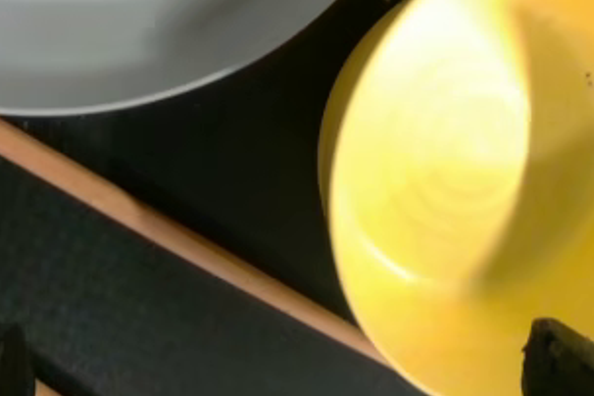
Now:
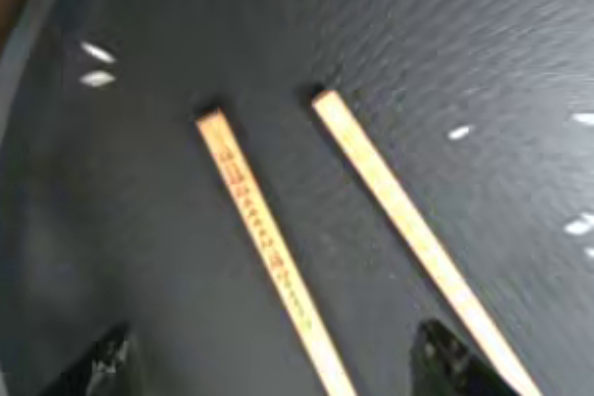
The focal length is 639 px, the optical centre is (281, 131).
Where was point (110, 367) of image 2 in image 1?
on the gripper
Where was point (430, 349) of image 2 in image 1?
on the gripper
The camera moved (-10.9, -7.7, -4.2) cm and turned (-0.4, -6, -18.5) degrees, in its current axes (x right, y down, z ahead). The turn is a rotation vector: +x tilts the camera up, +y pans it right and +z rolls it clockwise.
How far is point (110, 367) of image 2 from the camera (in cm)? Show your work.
In image 1: it moves with the camera, so can't triangulate
Depth by eye ≈ 7.8 cm
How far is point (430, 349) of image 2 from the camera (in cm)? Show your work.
In image 1: it moves with the camera, so can't triangulate
Depth by eye ≈ 8.4 cm
